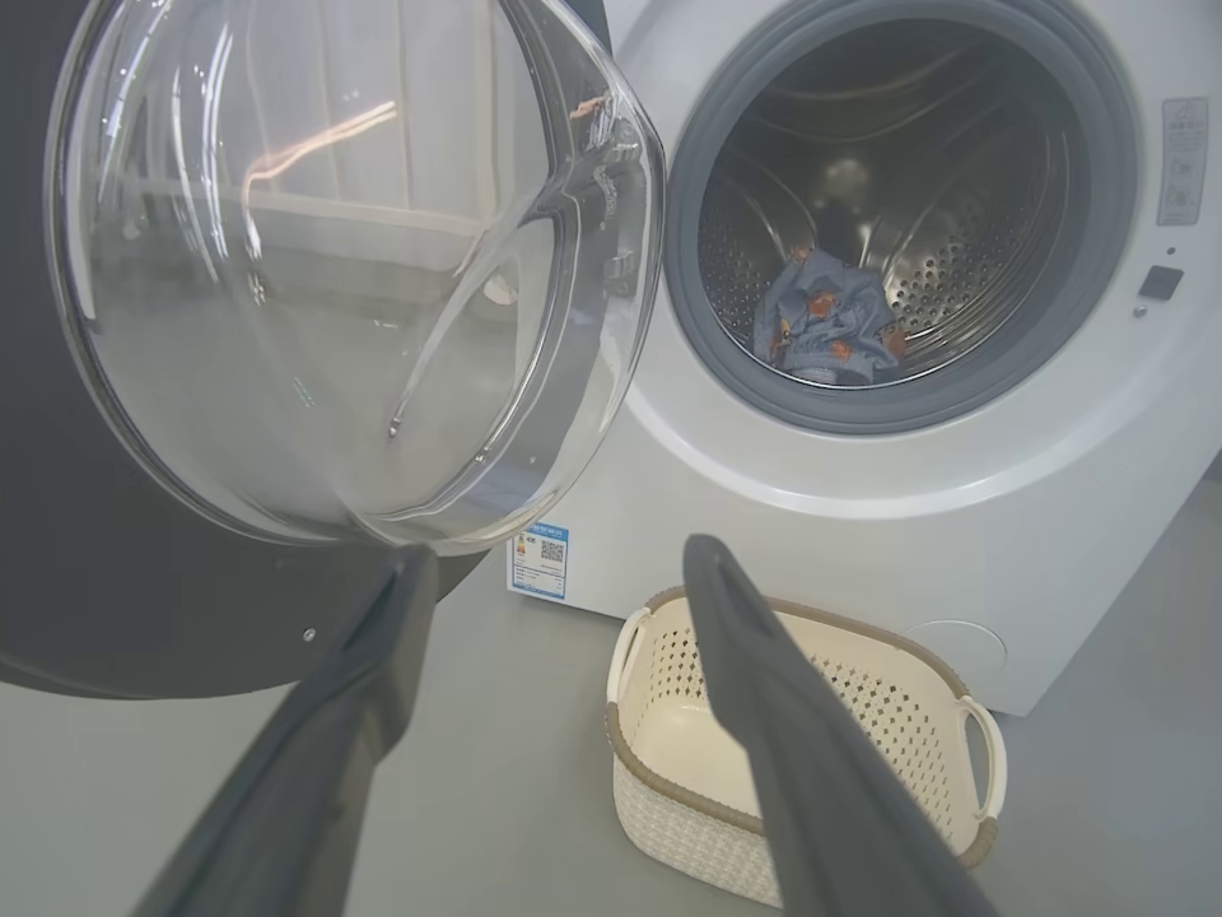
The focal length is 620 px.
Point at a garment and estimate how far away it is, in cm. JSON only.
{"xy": [824, 326], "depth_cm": 60.9}
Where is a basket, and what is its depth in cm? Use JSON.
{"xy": [660, 727], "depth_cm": 59.6}
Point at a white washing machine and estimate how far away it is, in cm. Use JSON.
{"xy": [1095, 176], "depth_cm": 39.8}
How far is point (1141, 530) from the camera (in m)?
0.484
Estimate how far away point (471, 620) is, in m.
0.704
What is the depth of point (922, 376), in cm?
55.2
